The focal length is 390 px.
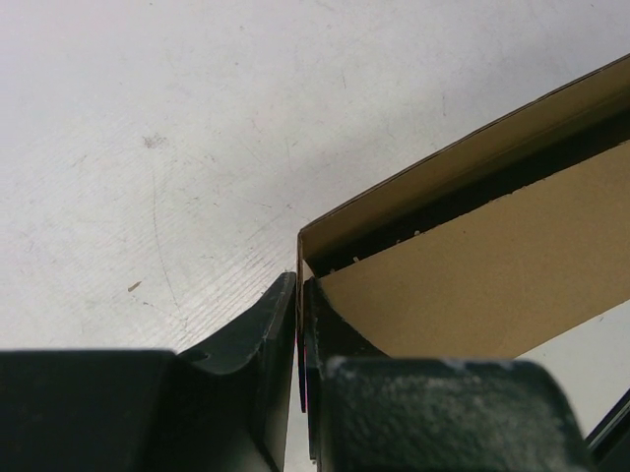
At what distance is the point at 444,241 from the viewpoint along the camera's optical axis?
139 mm

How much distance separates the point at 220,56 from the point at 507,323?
34.2 cm

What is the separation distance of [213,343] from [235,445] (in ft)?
0.08

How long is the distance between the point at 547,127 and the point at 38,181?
37.5 centimetres

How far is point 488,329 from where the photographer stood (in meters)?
0.14

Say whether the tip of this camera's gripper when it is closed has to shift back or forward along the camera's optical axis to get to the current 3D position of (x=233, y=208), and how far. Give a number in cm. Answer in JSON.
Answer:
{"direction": "forward", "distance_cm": 18.8}

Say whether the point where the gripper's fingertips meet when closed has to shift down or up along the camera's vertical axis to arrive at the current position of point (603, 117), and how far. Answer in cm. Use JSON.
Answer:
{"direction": "up", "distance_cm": 6.9}

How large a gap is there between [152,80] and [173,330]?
22.8cm

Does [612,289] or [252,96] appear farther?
[252,96]

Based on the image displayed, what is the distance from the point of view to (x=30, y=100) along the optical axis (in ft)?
1.12

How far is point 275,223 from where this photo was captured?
33.8 cm

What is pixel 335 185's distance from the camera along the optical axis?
1.142 feet

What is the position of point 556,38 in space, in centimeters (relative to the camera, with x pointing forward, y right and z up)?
(39.6, 25.2, 20.9)

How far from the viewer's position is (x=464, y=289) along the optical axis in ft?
0.46

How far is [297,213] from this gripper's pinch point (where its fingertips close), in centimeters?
19.6

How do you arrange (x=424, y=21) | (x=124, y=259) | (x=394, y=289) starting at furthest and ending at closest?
(x=424, y=21), (x=124, y=259), (x=394, y=289)

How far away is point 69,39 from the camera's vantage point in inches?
14.02

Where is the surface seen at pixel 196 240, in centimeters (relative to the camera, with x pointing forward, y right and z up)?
(33.0, -9.9, 0.0)

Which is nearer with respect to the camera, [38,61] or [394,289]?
[394,289]

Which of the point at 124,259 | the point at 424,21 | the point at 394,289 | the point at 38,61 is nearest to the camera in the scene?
the point at 394,289

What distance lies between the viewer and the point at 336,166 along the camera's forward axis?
1.153 feet

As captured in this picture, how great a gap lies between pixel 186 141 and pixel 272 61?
0.368 ft

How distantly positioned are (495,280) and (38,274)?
34.2 centimetres

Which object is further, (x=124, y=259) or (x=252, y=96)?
(x=252, y=96)

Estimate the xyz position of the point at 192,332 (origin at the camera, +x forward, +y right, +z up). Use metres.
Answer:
(0.316, -0.099, -0.076)

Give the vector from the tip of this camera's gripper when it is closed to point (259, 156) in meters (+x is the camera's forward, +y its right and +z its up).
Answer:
(0.198, -0.043, 0.092)

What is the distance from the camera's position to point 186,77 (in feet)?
1.17
